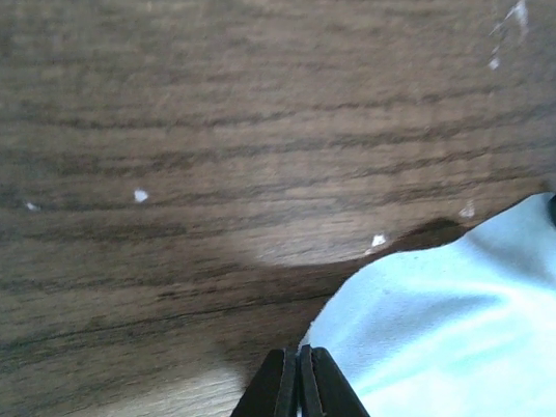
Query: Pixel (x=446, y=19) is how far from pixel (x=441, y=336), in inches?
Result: 3.9
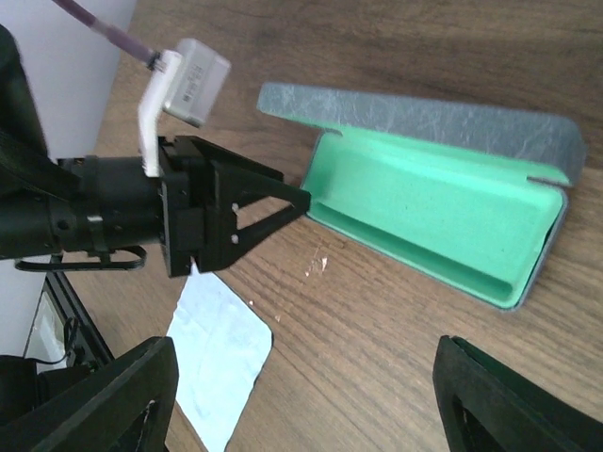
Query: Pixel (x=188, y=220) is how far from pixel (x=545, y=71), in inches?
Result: 8.3
